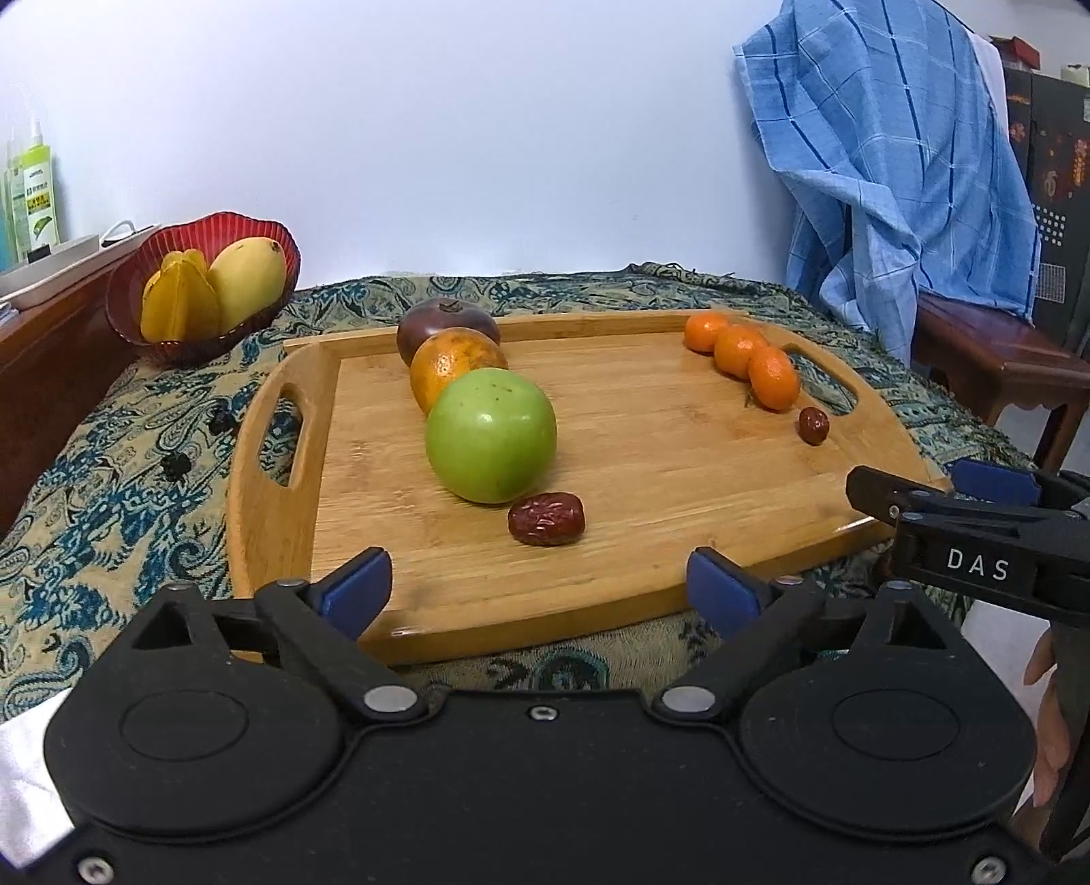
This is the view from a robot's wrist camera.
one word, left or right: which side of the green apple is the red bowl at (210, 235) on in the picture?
left
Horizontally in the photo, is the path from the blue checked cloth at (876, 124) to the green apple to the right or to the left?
left
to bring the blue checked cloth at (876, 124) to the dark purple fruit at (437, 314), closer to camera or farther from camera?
closer
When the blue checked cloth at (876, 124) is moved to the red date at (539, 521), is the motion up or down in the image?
down
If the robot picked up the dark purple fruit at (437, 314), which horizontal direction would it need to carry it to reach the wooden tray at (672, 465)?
right
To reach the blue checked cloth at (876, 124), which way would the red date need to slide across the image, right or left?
right
